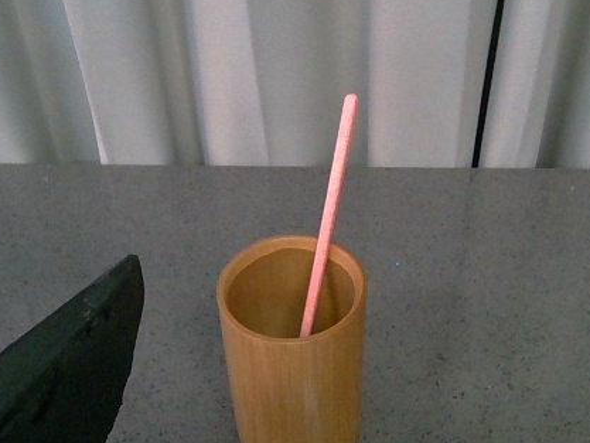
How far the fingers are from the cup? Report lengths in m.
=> 0.214
